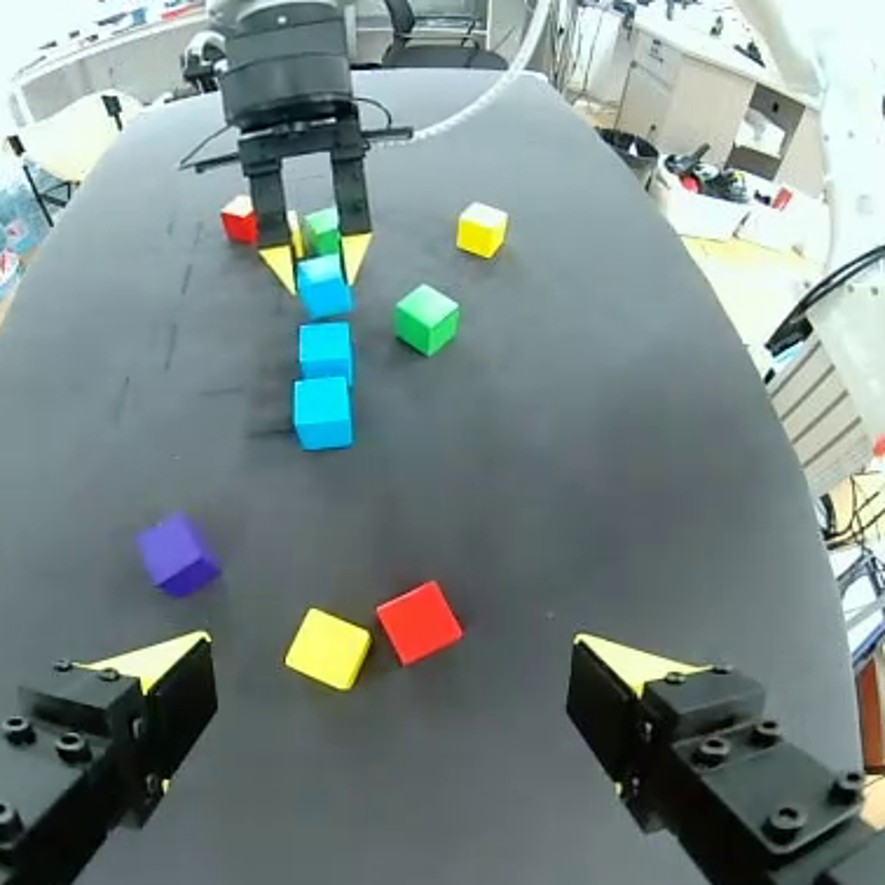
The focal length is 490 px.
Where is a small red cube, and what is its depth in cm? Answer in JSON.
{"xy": [417, 621], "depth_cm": 21.9}
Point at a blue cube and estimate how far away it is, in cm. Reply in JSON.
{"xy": [324, 399], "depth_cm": 27.5}
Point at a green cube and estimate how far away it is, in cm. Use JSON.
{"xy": [427, 317], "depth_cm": 30.1}
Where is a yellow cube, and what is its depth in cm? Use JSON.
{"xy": [328, 649], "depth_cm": 21.2}
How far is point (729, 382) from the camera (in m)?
0.312
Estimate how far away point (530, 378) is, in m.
0.314
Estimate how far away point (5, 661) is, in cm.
22.8
